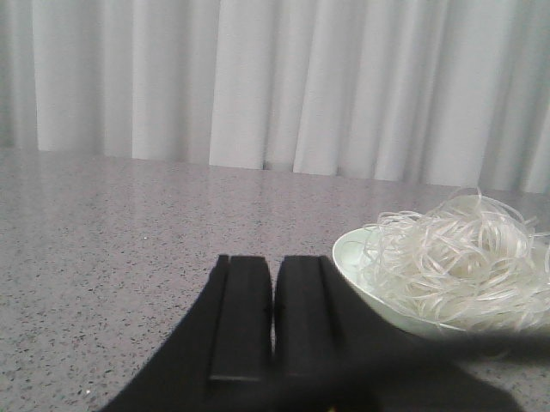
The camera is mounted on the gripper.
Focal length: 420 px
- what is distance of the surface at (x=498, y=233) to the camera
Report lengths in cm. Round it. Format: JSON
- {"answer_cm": 30}
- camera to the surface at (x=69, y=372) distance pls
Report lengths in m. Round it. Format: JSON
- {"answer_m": 0.24}
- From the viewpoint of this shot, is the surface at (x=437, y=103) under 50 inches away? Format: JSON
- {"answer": true}
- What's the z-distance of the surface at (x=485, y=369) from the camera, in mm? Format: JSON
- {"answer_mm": 271}
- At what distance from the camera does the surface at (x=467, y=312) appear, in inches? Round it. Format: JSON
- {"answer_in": 11}
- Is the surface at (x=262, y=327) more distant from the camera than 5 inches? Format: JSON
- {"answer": false}
